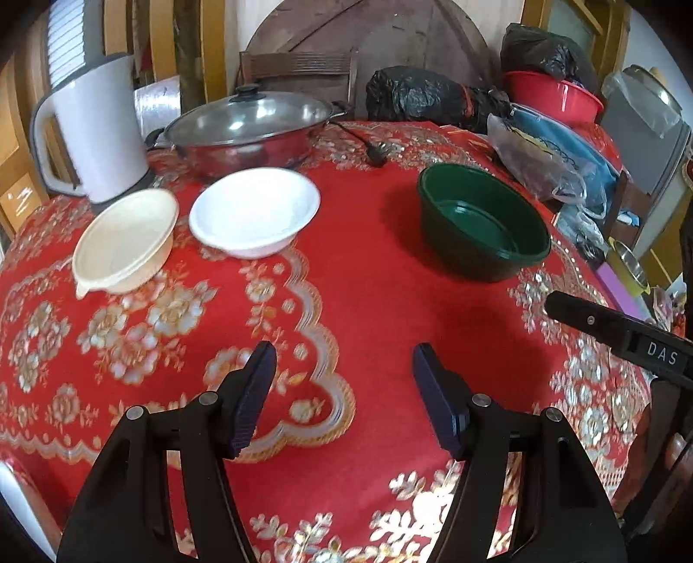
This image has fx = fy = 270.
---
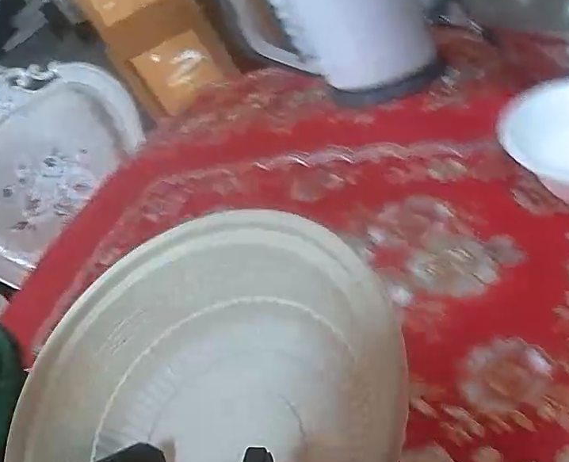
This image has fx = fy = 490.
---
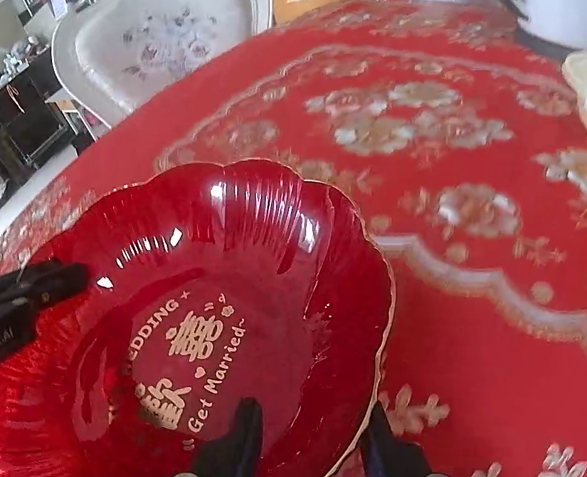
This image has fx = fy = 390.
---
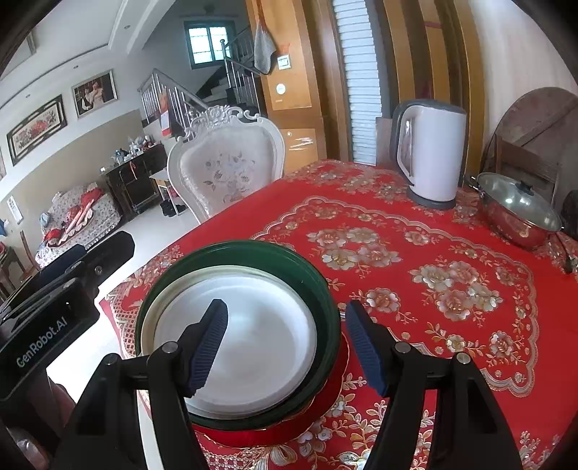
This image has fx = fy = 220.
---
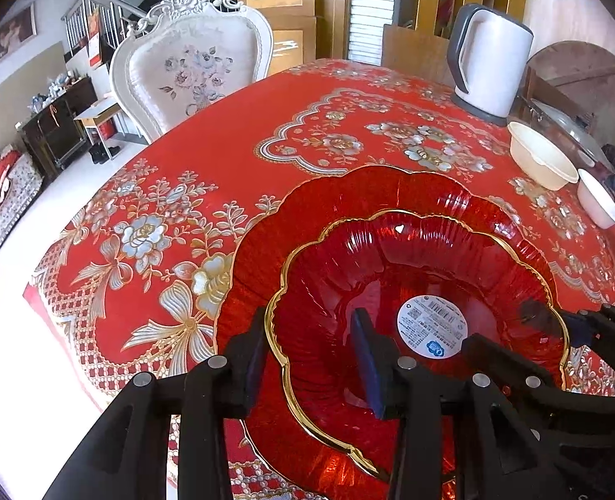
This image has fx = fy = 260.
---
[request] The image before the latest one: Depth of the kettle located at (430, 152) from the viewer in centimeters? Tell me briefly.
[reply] About 37.7 centimeters.
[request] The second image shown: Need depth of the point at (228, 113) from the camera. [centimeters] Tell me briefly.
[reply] Maybe 68.8 centimeters.
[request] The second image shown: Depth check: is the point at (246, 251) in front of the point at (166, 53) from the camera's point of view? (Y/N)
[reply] Y.
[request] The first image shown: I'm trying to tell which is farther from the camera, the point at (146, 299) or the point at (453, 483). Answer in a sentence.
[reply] The more distant is the point at (146, 299).
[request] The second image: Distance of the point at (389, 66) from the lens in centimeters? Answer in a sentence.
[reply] The point at (389, 66) sits about 48.1 centimeters away.
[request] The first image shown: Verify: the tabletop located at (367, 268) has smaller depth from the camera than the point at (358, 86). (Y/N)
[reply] Y.
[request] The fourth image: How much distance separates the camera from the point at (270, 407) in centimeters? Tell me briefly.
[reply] About 11.8 centimeters from the camera.
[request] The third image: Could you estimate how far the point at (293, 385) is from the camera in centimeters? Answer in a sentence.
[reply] I'd say 15.0 centimeters.
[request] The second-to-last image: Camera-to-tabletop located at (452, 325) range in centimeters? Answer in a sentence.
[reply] That's 22.0 centimeters.
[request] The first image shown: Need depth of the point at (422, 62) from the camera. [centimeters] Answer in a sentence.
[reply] It's about 79.6 centimeters away.
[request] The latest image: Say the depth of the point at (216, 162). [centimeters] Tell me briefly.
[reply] Looks like 25.0 centimeters.
